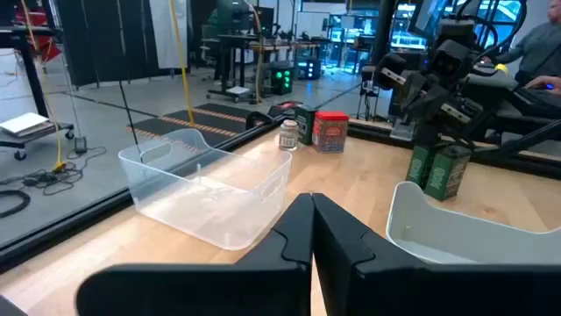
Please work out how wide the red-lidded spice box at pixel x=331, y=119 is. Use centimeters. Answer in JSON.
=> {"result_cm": 7}
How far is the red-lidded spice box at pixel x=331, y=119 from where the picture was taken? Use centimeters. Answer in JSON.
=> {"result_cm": 59}
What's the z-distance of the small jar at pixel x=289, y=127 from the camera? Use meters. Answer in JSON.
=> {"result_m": 0.60}
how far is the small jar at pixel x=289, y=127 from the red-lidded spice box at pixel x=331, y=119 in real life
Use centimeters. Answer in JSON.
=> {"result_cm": 9}
